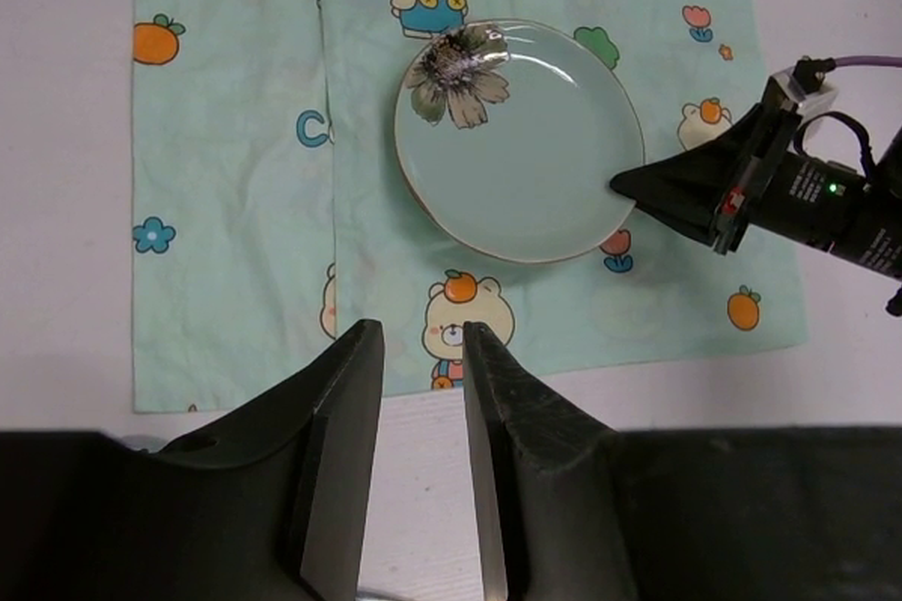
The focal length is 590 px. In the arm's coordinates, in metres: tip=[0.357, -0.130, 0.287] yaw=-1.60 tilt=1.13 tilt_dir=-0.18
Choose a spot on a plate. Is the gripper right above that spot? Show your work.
Plate: at (517, 127)
Where the gripper would land: (315, 373)
Error right in the image ≈ 0.145 m
Error up in the image ≈ 0.188 m
Image right, in the arm's axes = (cos(yaw), sin(yaw)) = (cos(-1.60), sin(-1.60)) = (-0.029, -1.000)
Image up, in the arm's axes = (-sin(yaw), cos(yaw)) = (1.000, -0.029)
Move = error right · image right + error up · image up = 0.145 · (-0.029, -1.000) + 0.188 · (1.000, -0.029) = (0.184, -0.150) m
Goal = tip + move = (0.357, -0.130) + (0.184, -0.150) = (0.541, -0.280) m
Length of the move = √(0.184² + (-0.150)²) = 0.237 m
Lined up (within 0.02 m)? 0.237 ≥ 0.02, so no
